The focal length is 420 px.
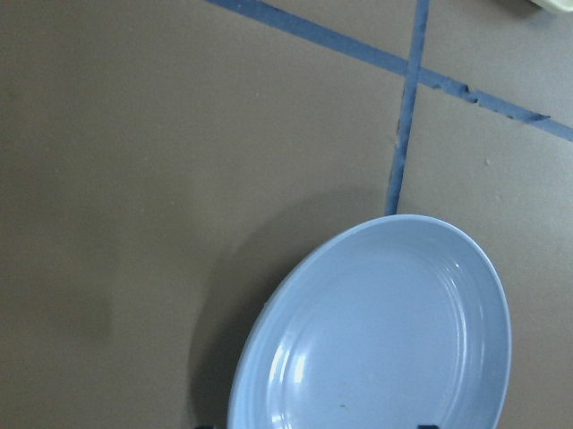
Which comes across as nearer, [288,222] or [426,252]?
[288,222]

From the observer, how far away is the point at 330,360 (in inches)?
9.29

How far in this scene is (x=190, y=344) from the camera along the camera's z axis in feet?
0.66

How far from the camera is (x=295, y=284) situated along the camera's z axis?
201 mm

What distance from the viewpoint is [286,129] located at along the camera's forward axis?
8.51 inches

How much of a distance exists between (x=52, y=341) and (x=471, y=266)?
0.23m

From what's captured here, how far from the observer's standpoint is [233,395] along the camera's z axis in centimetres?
18.9

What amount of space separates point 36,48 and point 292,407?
0.21m

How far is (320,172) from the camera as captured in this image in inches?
8.98

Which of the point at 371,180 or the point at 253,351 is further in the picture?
the point at 371,180

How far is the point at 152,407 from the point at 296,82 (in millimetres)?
175

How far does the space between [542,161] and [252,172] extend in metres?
0.24

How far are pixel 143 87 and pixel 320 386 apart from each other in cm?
18.0

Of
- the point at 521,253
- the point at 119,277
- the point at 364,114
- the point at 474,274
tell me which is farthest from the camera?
the point at 521,253

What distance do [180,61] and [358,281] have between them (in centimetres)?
14.8

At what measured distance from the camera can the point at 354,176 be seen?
239 millimetres

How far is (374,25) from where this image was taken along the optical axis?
236 millimetres

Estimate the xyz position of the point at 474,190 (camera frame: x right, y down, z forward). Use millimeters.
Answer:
(129, -18, 287)

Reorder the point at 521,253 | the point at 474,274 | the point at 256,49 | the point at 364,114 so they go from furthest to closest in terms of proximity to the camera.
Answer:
the point at 521,253 → the point at 474,274 → the point at 364,114 → the point at 256,49

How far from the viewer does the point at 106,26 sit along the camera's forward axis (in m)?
0.17

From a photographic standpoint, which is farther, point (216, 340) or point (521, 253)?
point (521, 253)

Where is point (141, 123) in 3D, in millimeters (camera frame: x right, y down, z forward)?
(-64, -41, 183)

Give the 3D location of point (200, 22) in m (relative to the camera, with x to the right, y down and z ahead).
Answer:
(-0.039, -0.089, 0.191)
